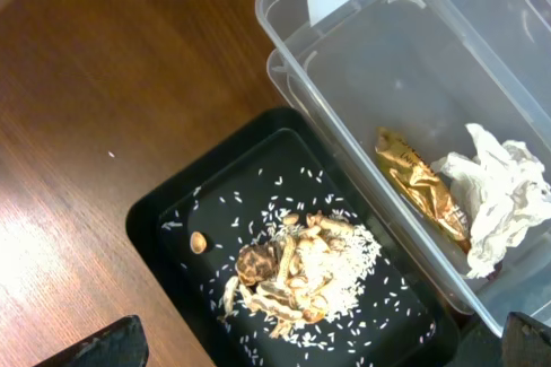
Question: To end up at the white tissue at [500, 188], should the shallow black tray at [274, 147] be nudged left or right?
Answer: right

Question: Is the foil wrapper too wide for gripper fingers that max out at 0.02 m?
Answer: yes

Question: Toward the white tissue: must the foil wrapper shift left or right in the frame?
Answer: right

